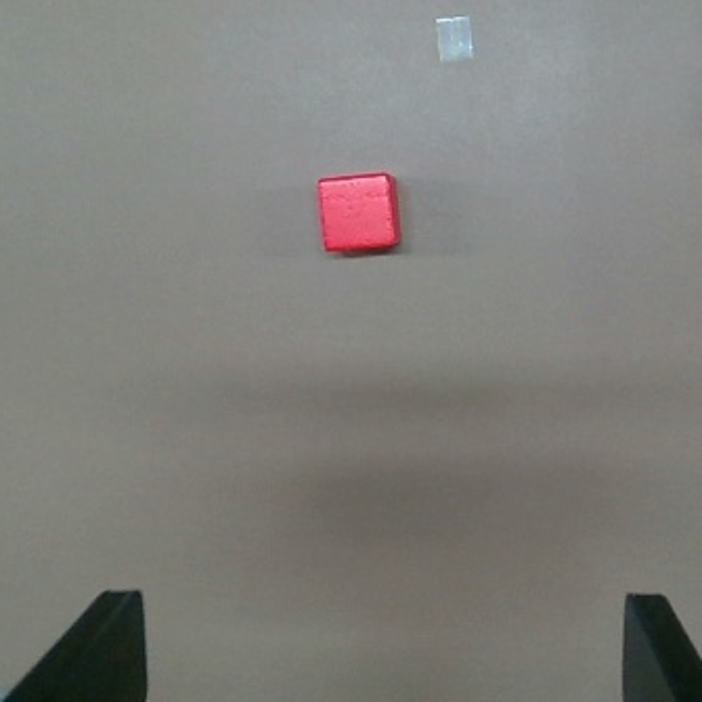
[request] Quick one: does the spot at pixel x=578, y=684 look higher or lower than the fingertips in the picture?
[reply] The spot at pixel x=578, y=684 is lower in the picture.
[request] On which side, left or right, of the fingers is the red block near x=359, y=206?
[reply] Should be left.
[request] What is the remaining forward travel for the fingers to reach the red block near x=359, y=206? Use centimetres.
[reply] It's 38.6 centimetres.
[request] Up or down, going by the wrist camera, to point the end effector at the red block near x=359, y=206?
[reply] Up, in its own frame.
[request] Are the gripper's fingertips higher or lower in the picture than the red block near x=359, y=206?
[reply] The gripper's fingertips are lower in the picture.
